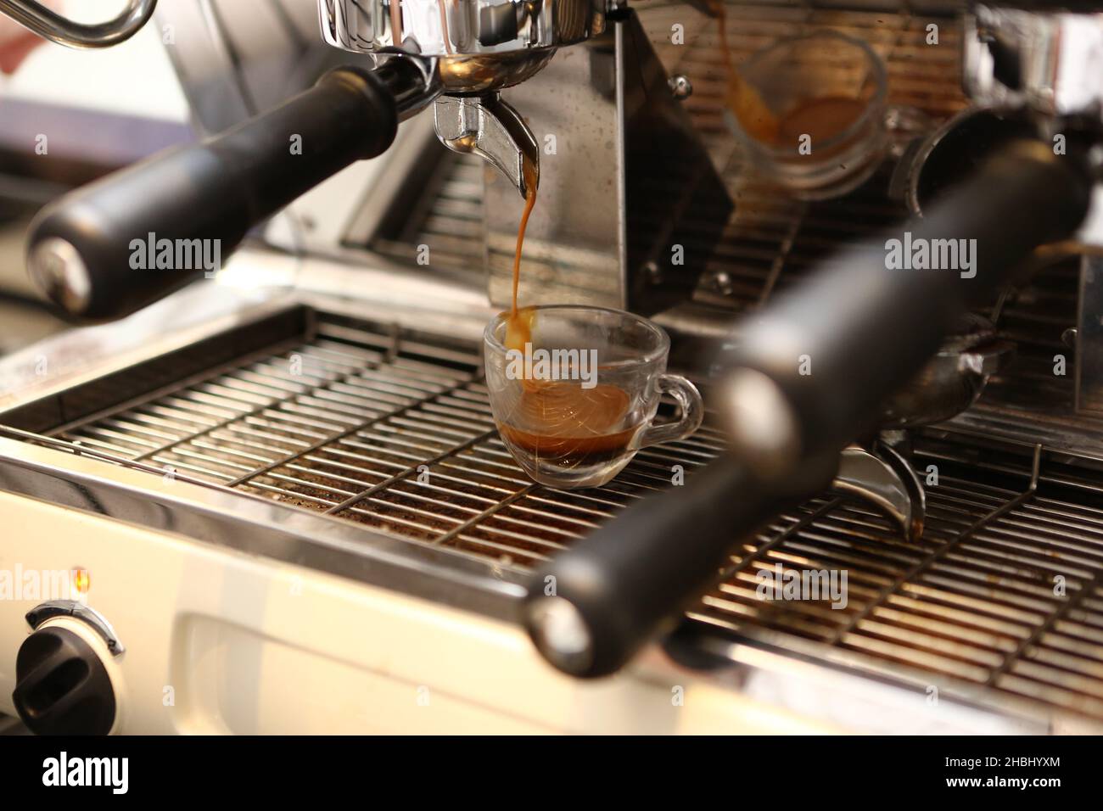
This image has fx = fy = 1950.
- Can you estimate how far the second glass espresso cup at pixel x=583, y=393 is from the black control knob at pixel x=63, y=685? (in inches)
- Roughly 8.4 inches
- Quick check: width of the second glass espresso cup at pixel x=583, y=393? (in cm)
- Roughly 6.4 centimetres
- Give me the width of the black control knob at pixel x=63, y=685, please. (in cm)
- Roughly 4.2 centimetres
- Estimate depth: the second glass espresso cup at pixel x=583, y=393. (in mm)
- Roughly 692 millimetres
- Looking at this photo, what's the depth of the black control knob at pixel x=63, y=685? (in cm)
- Roughly 69.9 centimetres
